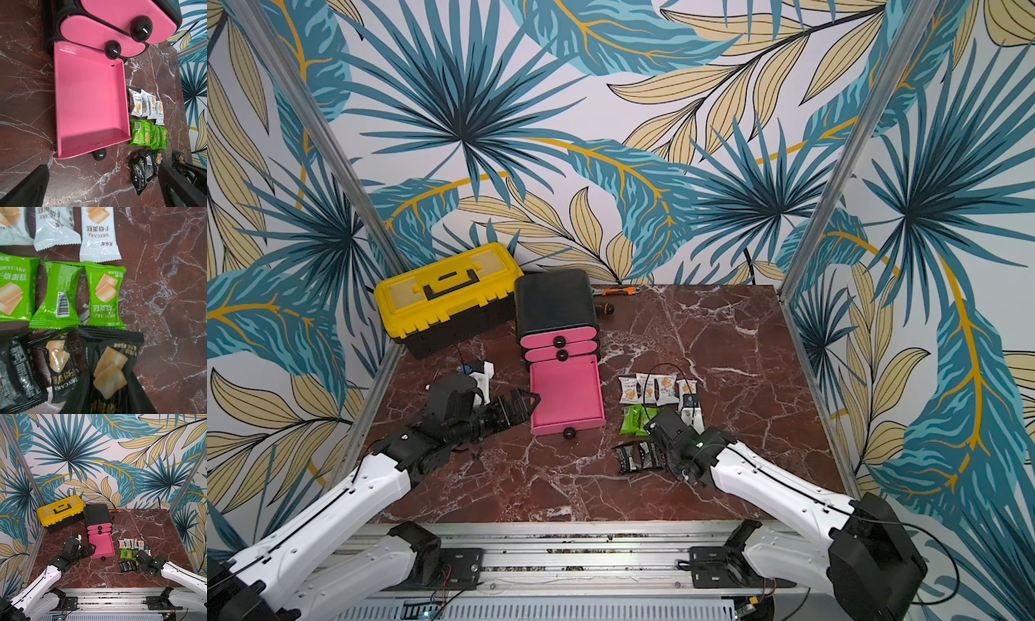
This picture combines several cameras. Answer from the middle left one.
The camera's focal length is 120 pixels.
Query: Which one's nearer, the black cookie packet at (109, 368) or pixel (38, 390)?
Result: The black cookie packet at (109, 368) is closest.
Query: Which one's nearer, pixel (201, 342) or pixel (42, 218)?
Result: Pixel (42, 218) is closest.
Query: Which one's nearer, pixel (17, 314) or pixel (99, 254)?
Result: Pixel (17, 314) is closest.
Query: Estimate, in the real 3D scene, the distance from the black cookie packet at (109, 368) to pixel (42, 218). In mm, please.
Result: 165 mm
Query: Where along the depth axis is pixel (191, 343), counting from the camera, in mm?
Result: Maybe 178 mm.
